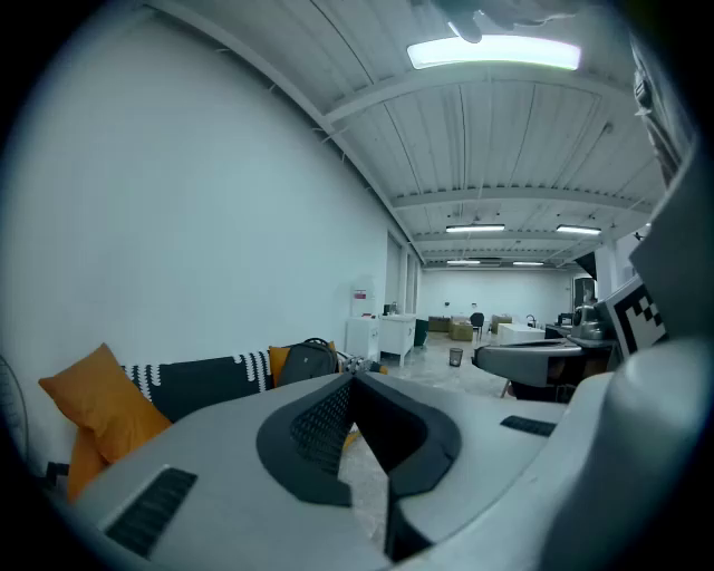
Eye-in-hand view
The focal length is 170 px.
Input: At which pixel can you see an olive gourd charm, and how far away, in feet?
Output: I can't answer that: there isn't an olive gourd charm in the photo.
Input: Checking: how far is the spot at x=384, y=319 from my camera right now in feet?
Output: Roughly 9.2 feet
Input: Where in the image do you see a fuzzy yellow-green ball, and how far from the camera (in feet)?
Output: I don't see the fuzzy yellow-green ball anywhere in the frame.
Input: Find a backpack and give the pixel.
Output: x=307, y=364
